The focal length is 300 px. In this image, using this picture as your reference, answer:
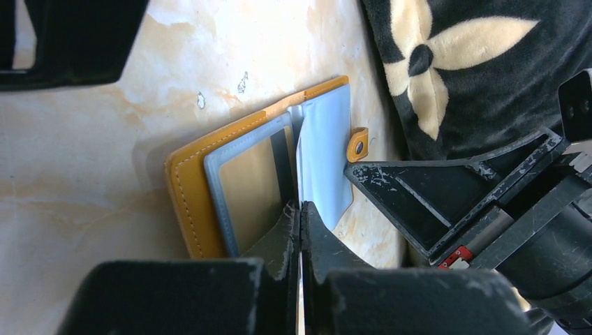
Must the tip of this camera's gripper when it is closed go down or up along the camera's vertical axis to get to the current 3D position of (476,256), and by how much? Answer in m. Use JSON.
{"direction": "down", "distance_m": 0.029}

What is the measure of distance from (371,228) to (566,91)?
0.632ft

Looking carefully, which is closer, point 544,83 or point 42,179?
point 42,179

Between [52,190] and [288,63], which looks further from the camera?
[288,63]

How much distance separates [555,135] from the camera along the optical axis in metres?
0.162

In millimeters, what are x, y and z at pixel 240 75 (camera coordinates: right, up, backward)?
(-26, 40, -131)

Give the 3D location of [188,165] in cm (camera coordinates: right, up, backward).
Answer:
(-3.7, 0.1, -9.9)

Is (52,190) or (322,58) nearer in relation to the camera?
(52,190)

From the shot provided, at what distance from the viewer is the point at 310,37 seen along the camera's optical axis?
0.178 metres

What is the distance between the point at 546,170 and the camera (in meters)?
0.168

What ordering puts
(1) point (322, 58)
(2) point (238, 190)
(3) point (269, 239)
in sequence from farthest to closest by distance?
1. (1) point (322, 58)
2. (2) point (238, 190)
3. (3) point (269, 239)

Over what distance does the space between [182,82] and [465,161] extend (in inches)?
6.38

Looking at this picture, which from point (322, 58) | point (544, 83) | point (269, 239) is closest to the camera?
point (269, 239)

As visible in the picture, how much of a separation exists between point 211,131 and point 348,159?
113 millimetres

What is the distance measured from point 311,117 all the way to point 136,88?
0.096m

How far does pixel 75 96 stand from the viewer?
0.258 feet

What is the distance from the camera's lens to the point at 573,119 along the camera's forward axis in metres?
0.193

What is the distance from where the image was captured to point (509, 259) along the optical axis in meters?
0.169

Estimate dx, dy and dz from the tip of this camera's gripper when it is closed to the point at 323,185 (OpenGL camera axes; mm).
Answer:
(14, 8, -42)

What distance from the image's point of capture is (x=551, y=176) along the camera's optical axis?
16.7cm

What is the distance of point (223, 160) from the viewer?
0.111 meters

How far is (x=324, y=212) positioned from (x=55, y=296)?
0.141 m

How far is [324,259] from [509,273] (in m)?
0.153

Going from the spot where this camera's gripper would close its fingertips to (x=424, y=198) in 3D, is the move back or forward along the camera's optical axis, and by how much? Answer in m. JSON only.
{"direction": "forward", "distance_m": 0.043}

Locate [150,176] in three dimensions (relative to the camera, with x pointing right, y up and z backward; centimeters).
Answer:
(-5.0, -0.3, -9.9)

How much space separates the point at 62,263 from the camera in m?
0.079

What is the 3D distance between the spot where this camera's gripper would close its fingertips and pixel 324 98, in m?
0.070
